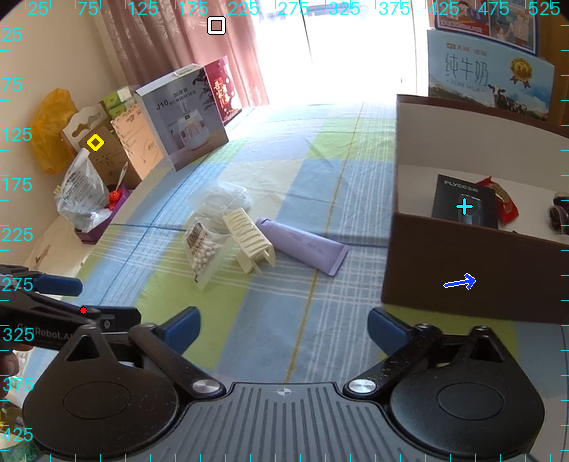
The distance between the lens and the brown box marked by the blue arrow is 6.7 inches.
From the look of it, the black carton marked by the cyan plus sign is 9.4 inches from the camera.
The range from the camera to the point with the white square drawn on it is 42.4 inches.
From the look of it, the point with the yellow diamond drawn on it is 36.8 inches from the camera.
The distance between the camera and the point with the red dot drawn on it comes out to 4.9 inches.
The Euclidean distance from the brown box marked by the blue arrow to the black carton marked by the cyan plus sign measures 4.3 inches.
